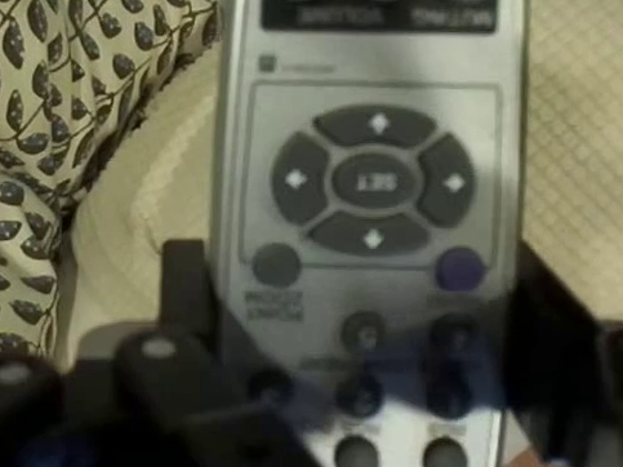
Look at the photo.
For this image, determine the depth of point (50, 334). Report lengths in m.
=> 0.42 m
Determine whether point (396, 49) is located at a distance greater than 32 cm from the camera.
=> no
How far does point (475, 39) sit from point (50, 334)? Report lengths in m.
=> 0.32 m
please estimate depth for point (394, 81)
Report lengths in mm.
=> 148 mm
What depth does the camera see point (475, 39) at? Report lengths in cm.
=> 15 cm
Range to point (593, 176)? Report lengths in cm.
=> 40 cm
